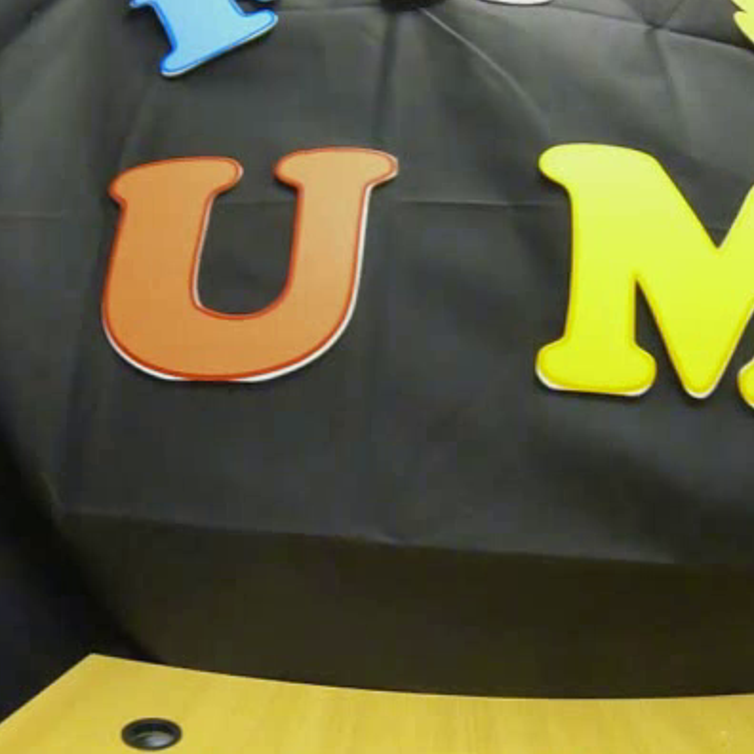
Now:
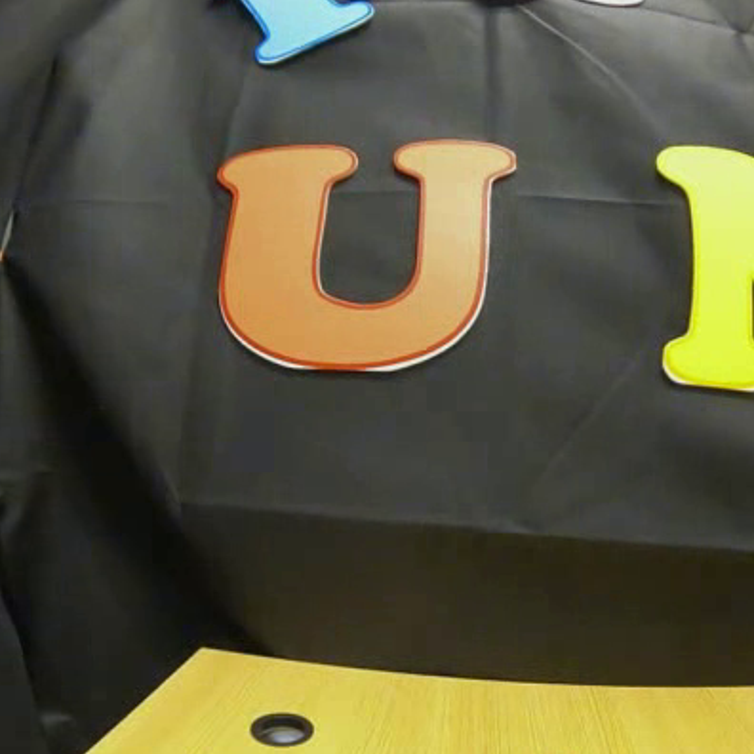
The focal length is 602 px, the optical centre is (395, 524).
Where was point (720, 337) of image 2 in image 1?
[598, 340]
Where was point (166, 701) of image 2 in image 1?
[47, 705]
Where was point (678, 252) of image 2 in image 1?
[558, 253]
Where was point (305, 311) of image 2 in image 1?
[181, 322]
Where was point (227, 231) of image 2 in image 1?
[113, 244]
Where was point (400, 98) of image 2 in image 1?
[292, 106]
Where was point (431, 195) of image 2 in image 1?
[309, 203]
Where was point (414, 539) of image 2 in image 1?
[281, 548]
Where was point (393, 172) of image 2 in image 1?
[274, 181]
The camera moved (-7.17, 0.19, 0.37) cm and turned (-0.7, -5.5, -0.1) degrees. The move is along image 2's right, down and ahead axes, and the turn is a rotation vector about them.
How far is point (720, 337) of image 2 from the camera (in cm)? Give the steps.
Match in image 1: (598, 340)
Lens distortion: too large to triangulate
Depth ≈ 50.5 cm
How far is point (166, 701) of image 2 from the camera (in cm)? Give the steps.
Match in image 1: (47, 705)
Lens distortion: too large to triangulate
Depth ≈ 51.7 cm
